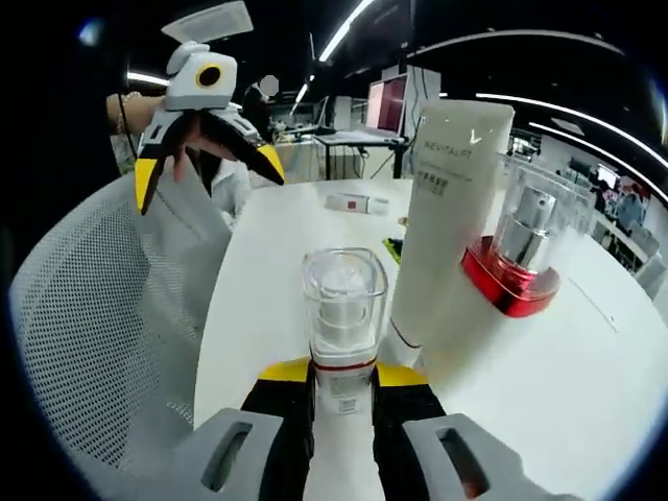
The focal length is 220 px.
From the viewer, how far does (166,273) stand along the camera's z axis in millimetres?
210

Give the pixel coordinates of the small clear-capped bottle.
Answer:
(343, 313)

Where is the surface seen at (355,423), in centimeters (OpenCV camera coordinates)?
(0.6, 11.6, 12.7)

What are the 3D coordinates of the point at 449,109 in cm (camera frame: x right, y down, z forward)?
(5.0, -7.5, 8.1)

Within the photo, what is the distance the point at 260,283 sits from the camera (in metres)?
0.249

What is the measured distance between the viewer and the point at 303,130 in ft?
4.394

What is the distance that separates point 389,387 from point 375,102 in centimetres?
98.8

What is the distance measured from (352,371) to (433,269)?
0.067 meters

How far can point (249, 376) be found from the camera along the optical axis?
152 mm

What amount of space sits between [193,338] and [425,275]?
245 millimetres

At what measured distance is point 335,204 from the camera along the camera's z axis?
43.4 cm

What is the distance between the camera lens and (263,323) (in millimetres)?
201

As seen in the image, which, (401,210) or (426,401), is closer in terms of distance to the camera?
(426,401)

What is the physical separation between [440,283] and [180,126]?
28.2cm

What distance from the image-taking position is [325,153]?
1726 millimetres

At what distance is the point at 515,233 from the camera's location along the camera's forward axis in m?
0.059

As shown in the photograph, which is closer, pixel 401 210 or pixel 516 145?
pixel 401 210

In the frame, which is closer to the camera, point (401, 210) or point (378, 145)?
point (401, 210)
